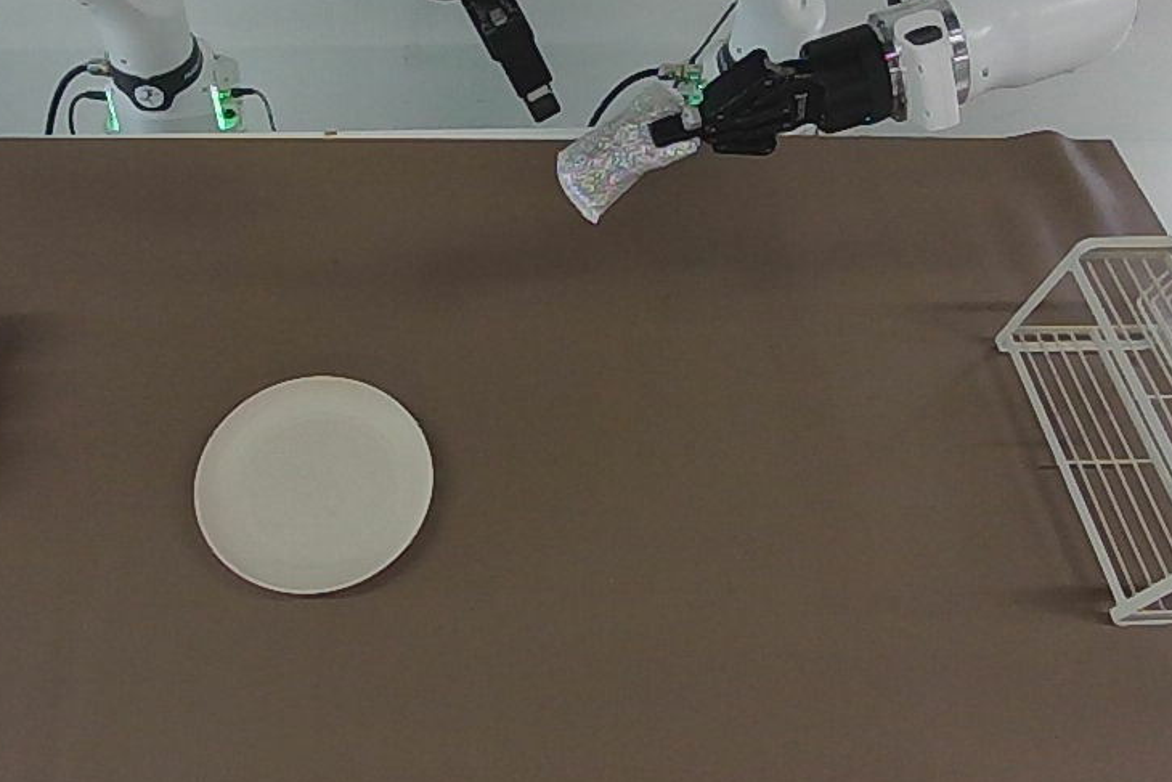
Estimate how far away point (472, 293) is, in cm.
110.4
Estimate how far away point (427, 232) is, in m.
1.157
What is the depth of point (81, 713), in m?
0.835
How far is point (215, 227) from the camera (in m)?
1.154
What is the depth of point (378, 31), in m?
1.869
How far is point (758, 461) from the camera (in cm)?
98.8
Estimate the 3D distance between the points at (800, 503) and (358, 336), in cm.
48.4
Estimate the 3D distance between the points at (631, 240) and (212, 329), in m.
0.489
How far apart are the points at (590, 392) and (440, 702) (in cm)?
34.8
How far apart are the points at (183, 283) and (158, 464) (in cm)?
22.7
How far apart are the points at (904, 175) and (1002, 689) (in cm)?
62.2
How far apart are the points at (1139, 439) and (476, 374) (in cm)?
67.6
